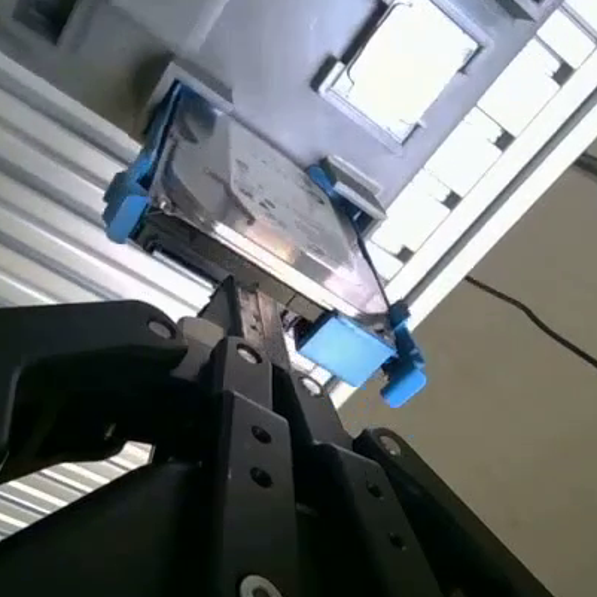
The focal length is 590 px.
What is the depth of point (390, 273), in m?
0.35
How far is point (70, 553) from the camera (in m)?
0.07
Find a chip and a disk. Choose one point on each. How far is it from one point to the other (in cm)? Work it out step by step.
Chip: at (404, 58), depth ≈ 27.1 cm
Disk: at (253, 206), depth ≈ 20.4 cm
Gap in the image plane ≈ 11.1 cm
Depth gap = 27.1 - 20.4 = 6.7 cm
Total distance = sqrt(gap in the image plane^2 + depth gap^2) = sqrt(11.1^2 + 6.7^2) = 13.0 cm
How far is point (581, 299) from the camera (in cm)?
123.8
